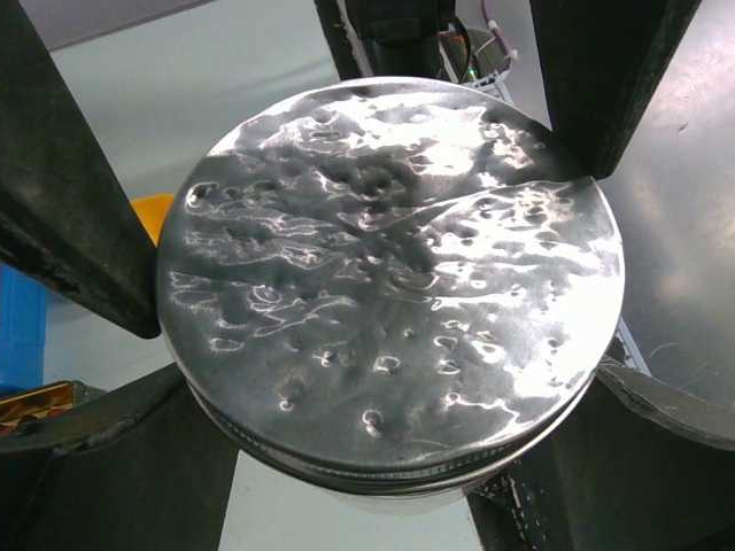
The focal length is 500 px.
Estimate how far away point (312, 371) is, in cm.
7.6
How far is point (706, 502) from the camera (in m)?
0.064
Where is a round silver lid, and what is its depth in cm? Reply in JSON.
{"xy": [391, 266], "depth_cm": 8.4}
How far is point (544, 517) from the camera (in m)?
0.343
